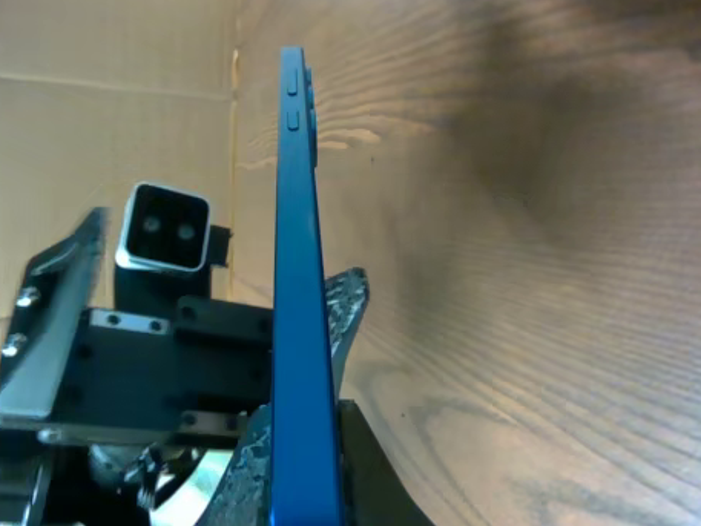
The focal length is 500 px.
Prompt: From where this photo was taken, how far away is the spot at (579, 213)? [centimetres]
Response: 26 centimetres

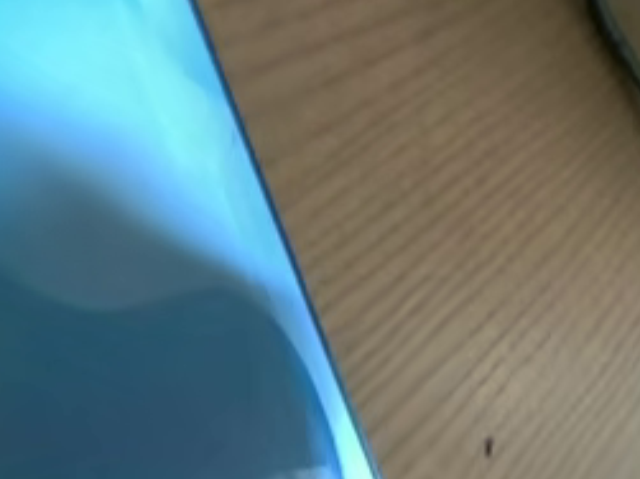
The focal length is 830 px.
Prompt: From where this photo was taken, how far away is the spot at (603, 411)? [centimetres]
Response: 21 centimetres

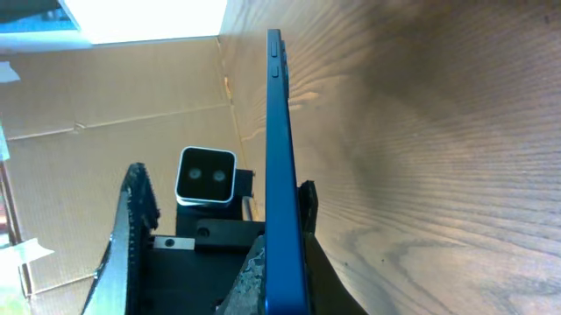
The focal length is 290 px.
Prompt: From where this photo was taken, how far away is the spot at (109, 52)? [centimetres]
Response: 75 centimetres

